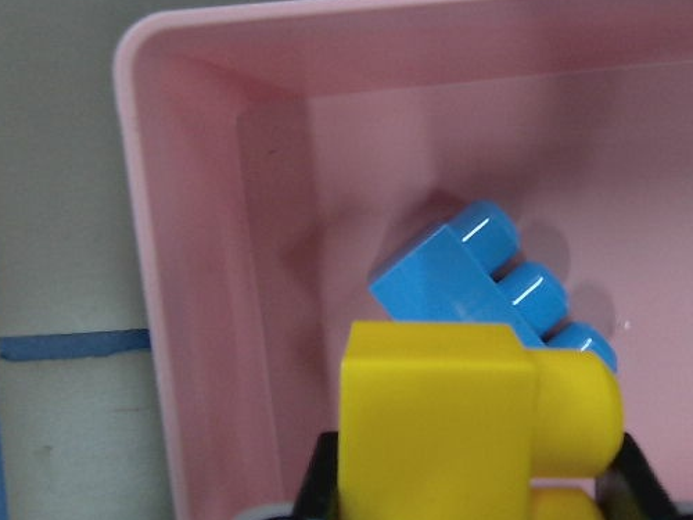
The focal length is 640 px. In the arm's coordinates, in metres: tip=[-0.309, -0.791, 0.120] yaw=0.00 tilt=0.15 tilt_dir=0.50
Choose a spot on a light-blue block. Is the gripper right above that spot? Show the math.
Light-blue block: at (441, 280)
Where the gripper would land: (480, 459)
Offset right in the image ≈ 0.003 m
Offset up in the image ≈ 0.035 m
Image right, in the arm's axes = (cos(yaw), sin(yaw)) = (cos(0.00), sin(0.00)) = (1.000, 0.000)
Image up, in the arm's axes = (-sin(yaw), cos(yaw)) = (0.000, 1.000)
Move = offset right × image right + offset up × image up = 0.003 × (1.000, 0.000) + 0.035 × (0.000, 1.000) = (0.003, 0.035) m
New position = tip + move = (-0.309, -0.791) + (0.003, 0.035) = (-0.306, -0.756) m
Length of the move = √(0.003² + 0.035²) = 0.035 m
Lined up (within 0.02 m)? 0.035 ≥ 0.02, so no
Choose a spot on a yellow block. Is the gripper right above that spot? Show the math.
Yellow block: at (452, 409)
Where the gripper would land: (480, 459)
Offset right in the image ≈ -0.013 m
Offset up in the image ≈ 0.025 m
Image right, in the arm's axes = (cos(yaw), sin(yaw)) = (cos(0.00), sin(0.00)) = (1.000, 0.000)
Image up, in the arm's axes = (-sin(yaw), cos(yaw)) = (0.000, 1.000)
Move = offset right × image right + offset up × image up = -0.013 × (1.000, 0.000) + 0.025 × (0.000, 1.000) = (-0.013, 0.025) m
New position = tip + move = (-0.309, -0.791) + (-0.013, 0.025) = (-0.322, -0.766) m
Length of the move = √((-0.013)² + 0.025²) = 0.028 m
Lined up (within 0.02 m)? 0.028 ≥ 0.02, so no
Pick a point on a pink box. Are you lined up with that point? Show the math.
Pink box: at (623, 108)
Where the gripper would land: (480, 459)
Offset right in the image ≈ 0.088 m
Offset up in the image ≈ 0.104 m
Image right, in the arm's axes = (cos(yaw), sin(yaw)) = (cos(0.00), sin(0.00)) = (1.000, 0.000)
Image up, in the arm's axes = (-sin(yaw), cos(yaw)) = (0.000, 1.000)
Move = offset right × image right + offset up × image up = 0.088 × (1.000, 0.000) + 0.104 × (0.000, 1.000) = (0.088, 0.104) m
New position = tip + move = (-0.309, -0.791) + (0.088, 0.104) = (-0.221, -0.687) m
Length of the move = √(0.088² + 0.104²) = 0.136 m
Lined up (within 0.02 m)? 0.136 ≥ 0.02, so no
